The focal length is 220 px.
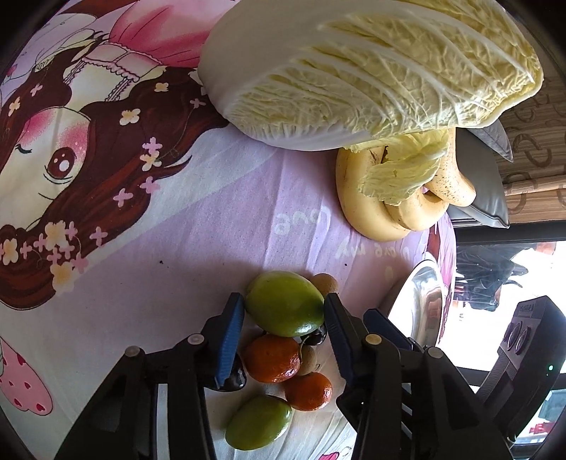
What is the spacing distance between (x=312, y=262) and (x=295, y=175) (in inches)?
2.61

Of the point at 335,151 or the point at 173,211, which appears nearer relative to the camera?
the point at 173,211

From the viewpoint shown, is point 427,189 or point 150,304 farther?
point 427,189

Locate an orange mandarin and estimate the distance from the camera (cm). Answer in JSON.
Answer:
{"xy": [272, 357], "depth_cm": 11.7}

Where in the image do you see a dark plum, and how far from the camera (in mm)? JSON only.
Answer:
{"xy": [235, 377], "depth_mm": 105}

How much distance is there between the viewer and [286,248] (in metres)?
0.150

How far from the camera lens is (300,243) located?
0.157 meters

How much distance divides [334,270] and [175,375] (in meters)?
0.148

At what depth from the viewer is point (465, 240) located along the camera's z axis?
0.750 metres

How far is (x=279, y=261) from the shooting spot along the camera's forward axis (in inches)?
5.77

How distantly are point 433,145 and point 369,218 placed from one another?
10.0cm

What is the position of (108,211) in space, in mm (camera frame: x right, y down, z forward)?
(-92, -17, 87)

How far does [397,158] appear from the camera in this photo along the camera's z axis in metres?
0.095

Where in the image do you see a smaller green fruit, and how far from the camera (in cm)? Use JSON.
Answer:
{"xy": [260, 426], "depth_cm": 10.8}

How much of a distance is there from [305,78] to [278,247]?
0.106 meters

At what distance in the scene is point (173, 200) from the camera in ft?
0.356

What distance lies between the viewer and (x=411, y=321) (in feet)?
0.919

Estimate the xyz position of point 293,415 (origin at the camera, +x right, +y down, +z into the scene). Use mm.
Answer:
(11, 156, 152)

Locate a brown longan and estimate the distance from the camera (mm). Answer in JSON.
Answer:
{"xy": [325, 283], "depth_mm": 150}

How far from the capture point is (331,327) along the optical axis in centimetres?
10.2

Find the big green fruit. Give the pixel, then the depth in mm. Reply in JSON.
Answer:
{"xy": [285, 304], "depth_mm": 115}

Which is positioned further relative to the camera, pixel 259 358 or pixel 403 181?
pixel 259 358
